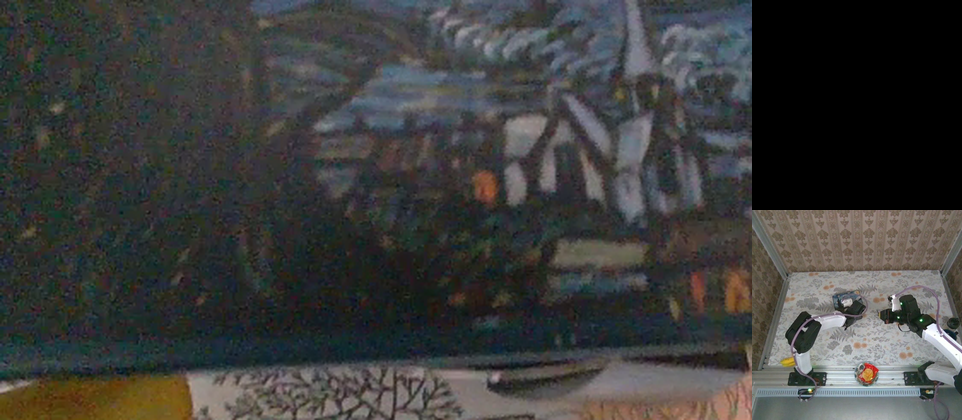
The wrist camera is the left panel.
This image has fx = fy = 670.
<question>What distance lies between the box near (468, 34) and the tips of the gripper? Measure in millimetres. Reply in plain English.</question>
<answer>I estimate 54 millimeters.</answer>
